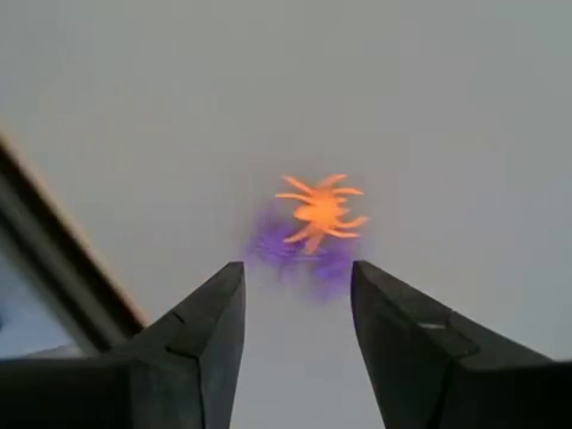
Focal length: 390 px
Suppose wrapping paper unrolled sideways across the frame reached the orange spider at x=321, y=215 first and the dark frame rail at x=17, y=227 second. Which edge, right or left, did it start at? right
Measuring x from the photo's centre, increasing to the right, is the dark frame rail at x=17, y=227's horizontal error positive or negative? negative
